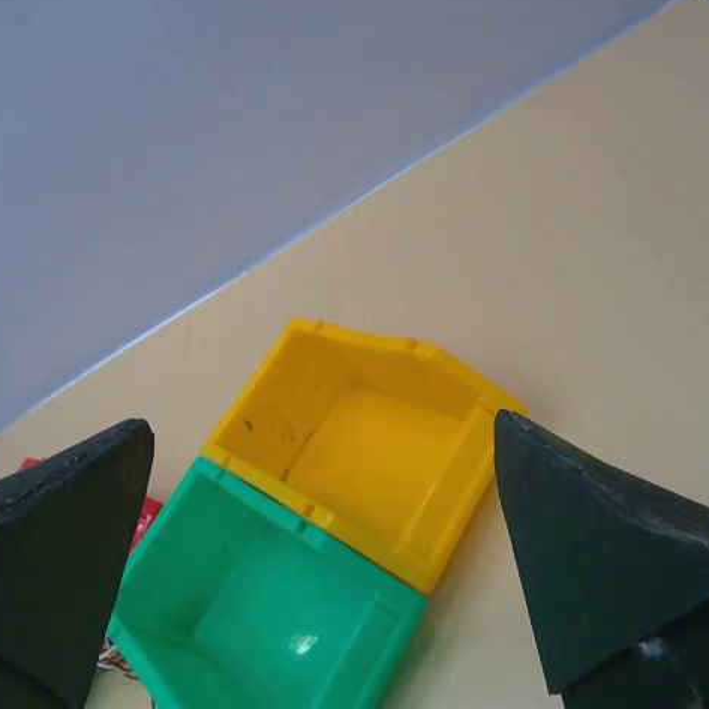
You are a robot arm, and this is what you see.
L/R offset to the yellow bin at pixel [363, 430] from the tips?
1) 0.9 inches left 2) 0.9 inches right
-> 2
Work out how far the gripper fingertips are from the green plastic bin at pixel [246, 610].
1) 126.5 inches 2) 12.0 inches 3) 57.6 inches 4) 26.3 inches
-> 2
Still short of the yellow bin at pixel [363, 430] after the jaws advance 4 inches straight ahead?
1) Yes 2) No
-> 1
